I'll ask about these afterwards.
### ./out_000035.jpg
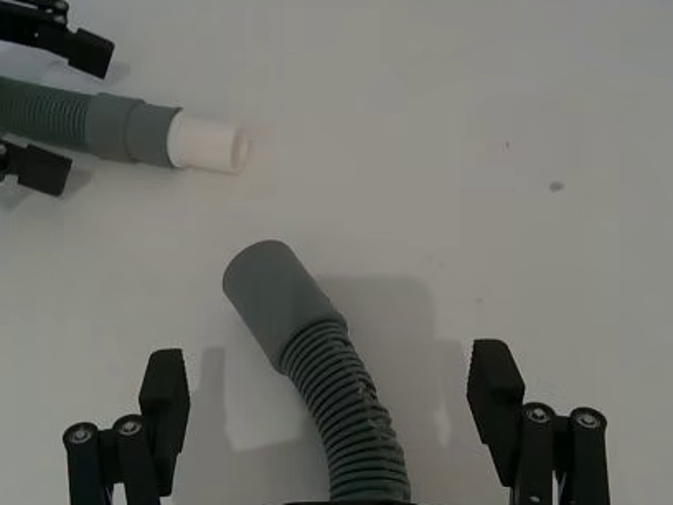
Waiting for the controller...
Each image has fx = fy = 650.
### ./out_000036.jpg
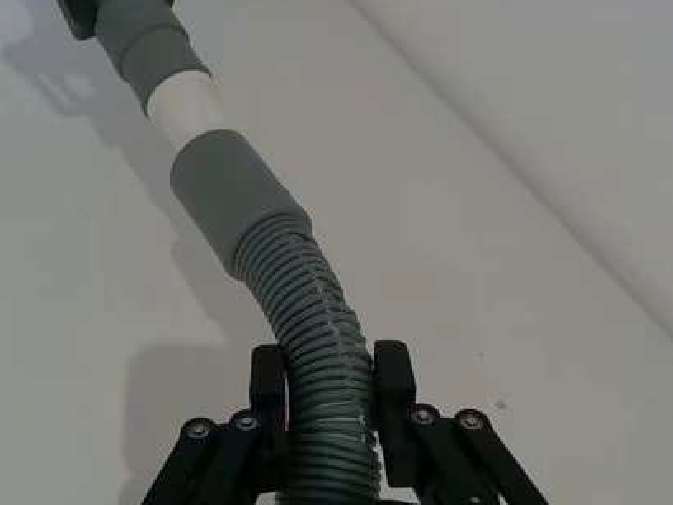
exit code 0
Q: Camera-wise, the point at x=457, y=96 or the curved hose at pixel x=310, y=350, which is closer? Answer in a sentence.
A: The curved hose at pixel x=310, y=350 is closest.
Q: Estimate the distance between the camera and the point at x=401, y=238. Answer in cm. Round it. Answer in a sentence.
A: It's 34 cm away.
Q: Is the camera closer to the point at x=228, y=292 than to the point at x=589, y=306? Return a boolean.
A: true
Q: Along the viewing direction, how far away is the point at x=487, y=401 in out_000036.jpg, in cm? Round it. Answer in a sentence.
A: It's roughly 29 cm from the lens.
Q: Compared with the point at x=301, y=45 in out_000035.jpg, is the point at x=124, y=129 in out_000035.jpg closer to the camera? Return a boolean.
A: true
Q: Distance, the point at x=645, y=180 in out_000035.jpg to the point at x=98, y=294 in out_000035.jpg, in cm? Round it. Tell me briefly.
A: ~21 cm
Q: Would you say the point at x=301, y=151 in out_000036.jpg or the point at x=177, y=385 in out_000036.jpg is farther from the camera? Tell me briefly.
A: Looks like the point at x=301, y=151 in out_000036.jpg.
